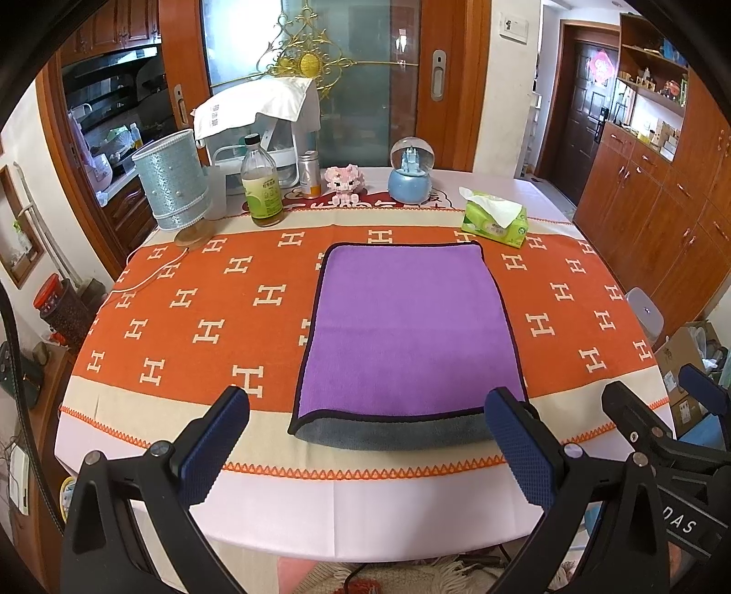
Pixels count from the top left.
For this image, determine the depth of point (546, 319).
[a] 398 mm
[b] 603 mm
a

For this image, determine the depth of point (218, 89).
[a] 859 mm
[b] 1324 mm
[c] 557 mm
c

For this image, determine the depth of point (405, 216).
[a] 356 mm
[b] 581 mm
b

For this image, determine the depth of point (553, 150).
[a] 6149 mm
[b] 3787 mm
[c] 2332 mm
c

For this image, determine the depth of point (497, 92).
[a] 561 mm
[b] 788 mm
a

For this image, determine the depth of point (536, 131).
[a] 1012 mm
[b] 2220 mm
b

